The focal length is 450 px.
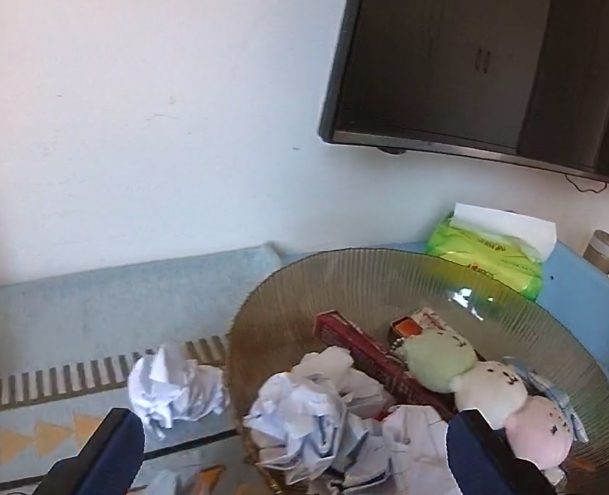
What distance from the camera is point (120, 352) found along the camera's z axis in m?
0.295

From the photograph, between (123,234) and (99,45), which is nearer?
(99,45)

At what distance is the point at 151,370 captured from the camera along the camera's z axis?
0.805 feet

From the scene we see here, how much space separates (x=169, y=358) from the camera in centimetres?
23.6

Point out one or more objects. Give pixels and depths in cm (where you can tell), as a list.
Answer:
- ribbed glass bowl [296,282]
- red packet [369,351]: 27.8 cm

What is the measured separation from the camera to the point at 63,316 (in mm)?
309

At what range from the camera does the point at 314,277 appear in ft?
1.034

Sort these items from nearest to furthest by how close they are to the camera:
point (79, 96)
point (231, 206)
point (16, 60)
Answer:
point (16, 60), point (79, 96), point (231, 206)

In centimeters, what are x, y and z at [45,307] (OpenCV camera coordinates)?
(-20.9, 4.4, 31.2)

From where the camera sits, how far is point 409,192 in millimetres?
504

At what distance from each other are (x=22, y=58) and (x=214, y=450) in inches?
11.70

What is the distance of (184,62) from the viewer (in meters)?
0.313

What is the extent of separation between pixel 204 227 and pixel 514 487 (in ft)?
1.186

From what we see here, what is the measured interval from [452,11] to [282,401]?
28.0 centimetres

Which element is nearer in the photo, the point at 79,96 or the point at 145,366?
the point at 145,366

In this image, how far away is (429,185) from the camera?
516mm

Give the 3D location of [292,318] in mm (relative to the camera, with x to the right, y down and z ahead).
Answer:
(-8, 47, 293)

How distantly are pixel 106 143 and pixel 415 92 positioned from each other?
0.234 m
